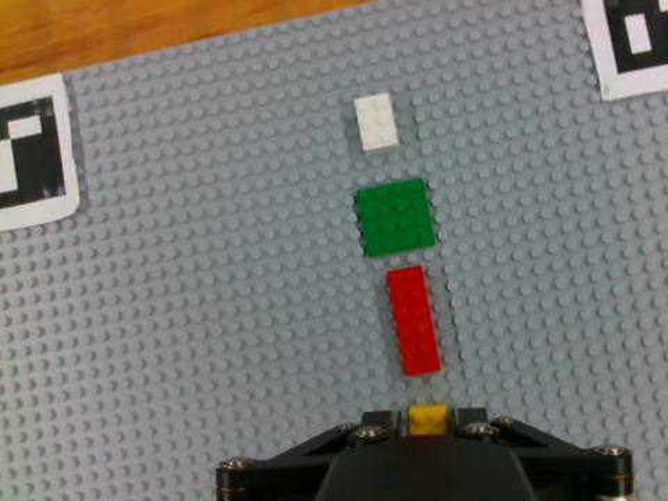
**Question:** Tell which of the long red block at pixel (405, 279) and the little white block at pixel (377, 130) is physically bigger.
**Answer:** the long red block

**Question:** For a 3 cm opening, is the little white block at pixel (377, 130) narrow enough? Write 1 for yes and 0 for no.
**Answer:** 1

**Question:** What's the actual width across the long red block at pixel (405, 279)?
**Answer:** 1.6 cm

